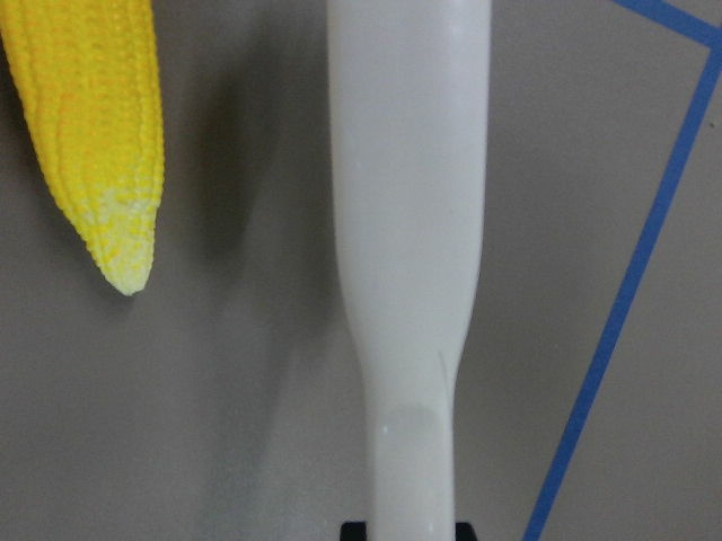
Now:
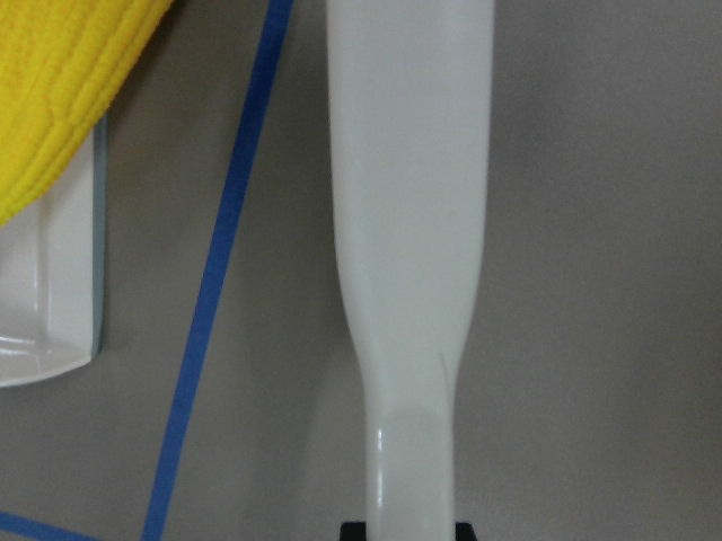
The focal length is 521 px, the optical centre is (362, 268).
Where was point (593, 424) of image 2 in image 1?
[153, 440]
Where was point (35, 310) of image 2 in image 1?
out of view
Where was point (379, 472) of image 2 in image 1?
moved
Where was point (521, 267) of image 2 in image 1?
[57, 282]
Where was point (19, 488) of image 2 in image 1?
out of view
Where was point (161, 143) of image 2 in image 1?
out of view
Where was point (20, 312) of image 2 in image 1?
out of view
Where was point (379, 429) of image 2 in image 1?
moved
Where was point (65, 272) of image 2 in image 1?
out of view
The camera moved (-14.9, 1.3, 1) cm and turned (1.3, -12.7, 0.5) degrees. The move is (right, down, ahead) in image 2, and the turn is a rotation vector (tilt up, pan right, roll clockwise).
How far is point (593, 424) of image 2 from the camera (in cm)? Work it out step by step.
In image 1: (153, 440)
Lens distortion: small
Corrected for the turn = (153, 440) rotated by (-1.3, 12.7, -0.5) degrees = (278, 444)
Shift in x = 278 - 593 = -315 px
Pixels from centre = 278 - 362 = -84 px
Depth = (focal length · move right - pixels from centre · move ahead) / shift = (521 · (-14.9) - (-84) · 1) / (-315) = (-7762.9 - (-84)) / (-315) = -7678.9 / (-315) = 24.4 cm
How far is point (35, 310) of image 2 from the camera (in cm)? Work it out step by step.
In image 1: out of view, so can't triangulate
Depth by eye ≈ 24.1 cm
